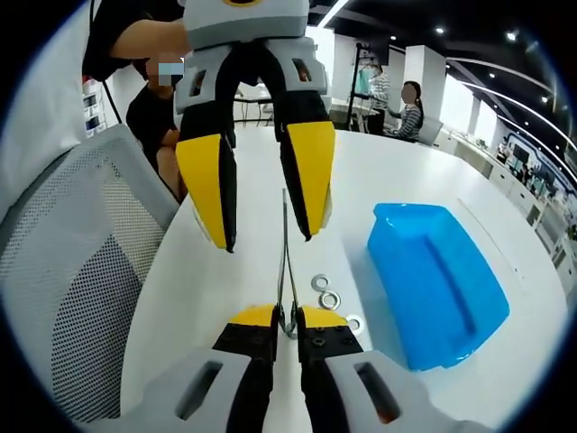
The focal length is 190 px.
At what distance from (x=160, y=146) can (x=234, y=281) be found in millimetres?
781

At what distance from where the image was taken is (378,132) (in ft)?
6.643

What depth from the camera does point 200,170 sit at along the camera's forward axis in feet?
0.214

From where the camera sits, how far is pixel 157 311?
5.07 inches

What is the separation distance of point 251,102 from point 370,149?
428 millimetres

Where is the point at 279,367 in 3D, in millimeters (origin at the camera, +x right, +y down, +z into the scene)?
(-7, 108, 109)

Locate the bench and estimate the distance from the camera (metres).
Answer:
[198,306], 0.141 metres

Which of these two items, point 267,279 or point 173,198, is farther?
point 173,198

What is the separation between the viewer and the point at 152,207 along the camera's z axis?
0.214 meters

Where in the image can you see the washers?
(328, 299)

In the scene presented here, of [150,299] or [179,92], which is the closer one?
[179,92]

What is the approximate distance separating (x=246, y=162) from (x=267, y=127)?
12.86 inches

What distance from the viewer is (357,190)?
0.989 feet

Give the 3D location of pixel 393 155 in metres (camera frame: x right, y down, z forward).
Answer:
(0.308, -0.191, 0.481)

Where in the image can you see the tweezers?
(284, 262)

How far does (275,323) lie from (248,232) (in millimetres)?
138

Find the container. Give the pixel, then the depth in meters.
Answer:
[433,280], 0.162 meters

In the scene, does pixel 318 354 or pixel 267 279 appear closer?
pixel 318 354

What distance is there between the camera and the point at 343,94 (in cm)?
336.2

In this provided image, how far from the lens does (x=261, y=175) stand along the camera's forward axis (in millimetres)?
325

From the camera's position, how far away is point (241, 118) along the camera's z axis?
3.684 m
